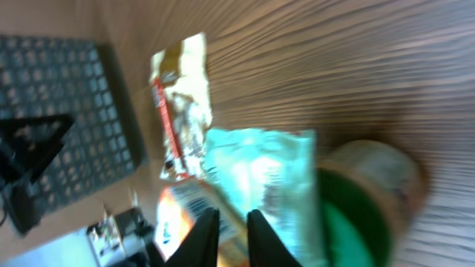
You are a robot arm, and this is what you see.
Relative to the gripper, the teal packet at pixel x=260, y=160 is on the right.
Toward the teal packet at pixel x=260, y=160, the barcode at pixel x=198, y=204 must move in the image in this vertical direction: up.
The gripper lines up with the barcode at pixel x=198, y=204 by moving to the left.
